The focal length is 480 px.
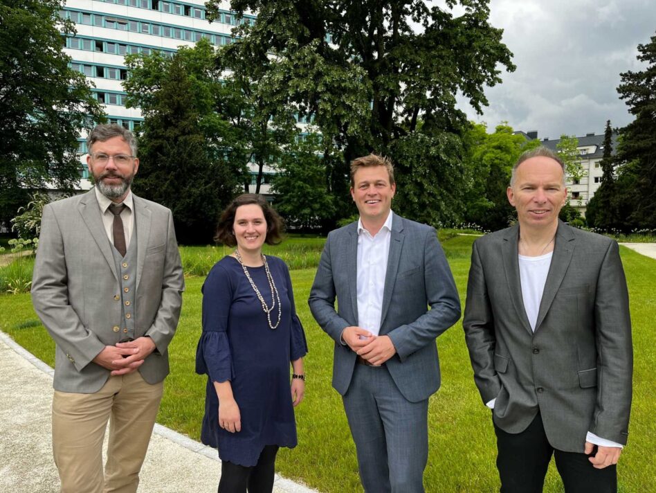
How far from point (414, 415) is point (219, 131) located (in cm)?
3974

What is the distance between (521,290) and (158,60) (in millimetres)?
41547

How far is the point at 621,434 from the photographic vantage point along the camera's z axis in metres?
2.20

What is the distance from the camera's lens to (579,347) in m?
2.33

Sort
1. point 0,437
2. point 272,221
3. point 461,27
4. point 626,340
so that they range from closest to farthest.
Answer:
1. point 626,340
2. point 272,221
3. point 0,437
4. point 461,27

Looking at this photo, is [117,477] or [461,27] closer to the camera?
[117,477]

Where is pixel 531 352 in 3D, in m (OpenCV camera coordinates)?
(1.01, 0.52, 2.41)

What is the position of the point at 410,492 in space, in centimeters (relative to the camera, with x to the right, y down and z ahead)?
(46, 139, 273)

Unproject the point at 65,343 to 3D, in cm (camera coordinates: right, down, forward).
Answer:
(-151, 56, 279)

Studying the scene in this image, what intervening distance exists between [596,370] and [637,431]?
3104 mm

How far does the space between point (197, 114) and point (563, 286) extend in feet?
120

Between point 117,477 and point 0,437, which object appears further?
point 0,437

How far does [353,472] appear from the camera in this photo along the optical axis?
13.1ft

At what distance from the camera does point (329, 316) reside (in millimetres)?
2988

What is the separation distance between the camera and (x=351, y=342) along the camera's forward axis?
2.78m

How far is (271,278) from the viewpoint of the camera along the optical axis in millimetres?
3051

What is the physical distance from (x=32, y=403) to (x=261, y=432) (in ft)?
14.3

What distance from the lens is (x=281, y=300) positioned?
301 centimetres

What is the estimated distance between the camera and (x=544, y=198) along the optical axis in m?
2.36

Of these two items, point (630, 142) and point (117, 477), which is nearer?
point (117, 477)

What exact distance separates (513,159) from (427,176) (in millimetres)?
30657

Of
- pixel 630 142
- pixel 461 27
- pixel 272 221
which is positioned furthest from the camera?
pixel 630 142

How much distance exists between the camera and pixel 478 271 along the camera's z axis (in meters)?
2.62
